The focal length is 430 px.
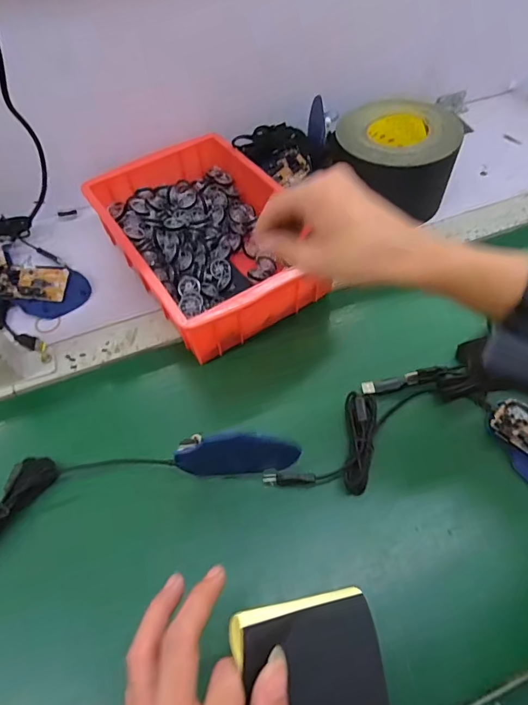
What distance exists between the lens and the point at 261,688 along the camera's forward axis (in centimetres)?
23.4

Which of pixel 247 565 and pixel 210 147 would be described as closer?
pixel 247 565

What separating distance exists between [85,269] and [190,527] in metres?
0.355

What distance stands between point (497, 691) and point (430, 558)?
0.311 ft

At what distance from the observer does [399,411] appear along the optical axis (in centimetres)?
44.4

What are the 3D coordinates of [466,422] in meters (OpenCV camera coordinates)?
(0.202, 0.070, 0.432)

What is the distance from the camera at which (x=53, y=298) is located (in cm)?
53.3

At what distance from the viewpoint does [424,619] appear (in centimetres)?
34.5

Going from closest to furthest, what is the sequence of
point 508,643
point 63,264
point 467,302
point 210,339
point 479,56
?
point 467,302 → point 508,643 → point 210,339 → point 63,264 → point 479,56

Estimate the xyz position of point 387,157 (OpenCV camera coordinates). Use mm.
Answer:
(150, -237, 525)

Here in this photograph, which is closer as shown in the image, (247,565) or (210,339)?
(247,565)

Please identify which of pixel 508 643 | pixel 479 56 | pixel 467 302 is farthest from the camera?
pixel 479 56

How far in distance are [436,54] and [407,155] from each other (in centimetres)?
34.5

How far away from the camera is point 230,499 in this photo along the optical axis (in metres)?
0.419

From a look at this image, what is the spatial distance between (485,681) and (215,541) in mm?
237

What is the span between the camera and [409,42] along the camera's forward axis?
0.718m

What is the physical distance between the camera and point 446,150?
528 millimetres

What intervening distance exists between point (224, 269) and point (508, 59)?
0.637m

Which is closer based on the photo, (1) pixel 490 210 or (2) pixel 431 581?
(2) pixel 431 581

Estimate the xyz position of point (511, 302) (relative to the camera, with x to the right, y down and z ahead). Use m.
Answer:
(0.163, -0.033, 0.285)

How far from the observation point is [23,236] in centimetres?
58.6

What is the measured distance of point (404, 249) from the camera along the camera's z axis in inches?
11.77

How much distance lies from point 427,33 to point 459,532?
29.95 inches
